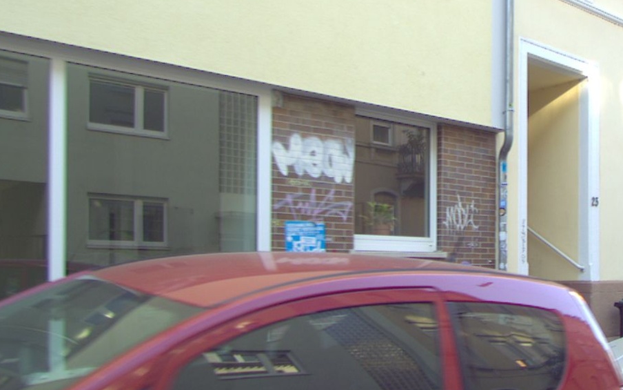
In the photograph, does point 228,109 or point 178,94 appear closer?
point 228,109

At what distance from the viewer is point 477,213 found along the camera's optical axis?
7476 mm

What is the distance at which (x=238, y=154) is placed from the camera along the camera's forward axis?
673cm

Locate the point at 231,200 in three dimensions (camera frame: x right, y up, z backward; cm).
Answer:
(-75, -6, -681)

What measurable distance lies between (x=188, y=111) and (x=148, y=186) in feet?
5.31

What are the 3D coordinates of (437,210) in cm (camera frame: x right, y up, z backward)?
(136, -16, -728)

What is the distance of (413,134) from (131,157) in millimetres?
3806

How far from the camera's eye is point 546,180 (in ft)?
30.8

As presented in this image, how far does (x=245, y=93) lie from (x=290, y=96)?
1.36 feet

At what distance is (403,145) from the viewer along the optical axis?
9.07 m

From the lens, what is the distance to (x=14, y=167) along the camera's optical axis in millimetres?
10368

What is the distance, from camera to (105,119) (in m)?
9.26

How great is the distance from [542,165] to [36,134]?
23.6 feet

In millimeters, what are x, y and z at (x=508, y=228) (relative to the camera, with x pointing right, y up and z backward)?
(2229, -361, -7532)

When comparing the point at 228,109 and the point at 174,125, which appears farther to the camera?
the point at 174,125

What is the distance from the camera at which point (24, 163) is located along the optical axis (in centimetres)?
1046

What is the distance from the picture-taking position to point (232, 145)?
22.4ft

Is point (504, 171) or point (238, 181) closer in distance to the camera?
point (238, 181)

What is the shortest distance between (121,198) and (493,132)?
4973 millimetres

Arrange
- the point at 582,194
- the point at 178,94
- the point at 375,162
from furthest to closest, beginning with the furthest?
the point at 375,162
the point at 582,194
the point at 178,94

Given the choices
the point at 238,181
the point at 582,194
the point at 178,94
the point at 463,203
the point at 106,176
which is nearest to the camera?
the point at 238,181

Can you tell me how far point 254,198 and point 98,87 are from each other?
2531 mm

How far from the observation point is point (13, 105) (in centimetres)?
868
